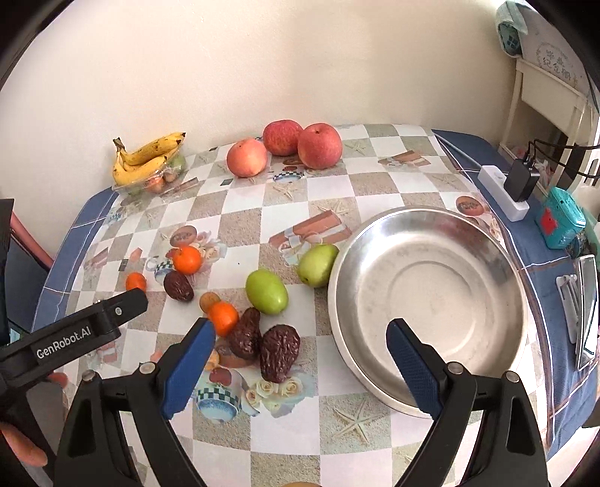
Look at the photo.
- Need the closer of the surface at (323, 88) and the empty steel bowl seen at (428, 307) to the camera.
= empty steel bowl seen at (428, 307)
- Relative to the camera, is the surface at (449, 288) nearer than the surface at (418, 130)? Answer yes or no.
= yes
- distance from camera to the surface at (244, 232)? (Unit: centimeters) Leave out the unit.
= 30.6
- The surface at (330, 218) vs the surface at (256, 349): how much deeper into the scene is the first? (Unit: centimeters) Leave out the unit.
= 9.0
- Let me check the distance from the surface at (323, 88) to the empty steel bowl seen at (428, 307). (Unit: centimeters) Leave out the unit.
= 43.9
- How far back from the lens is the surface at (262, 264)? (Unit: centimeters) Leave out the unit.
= 27.7
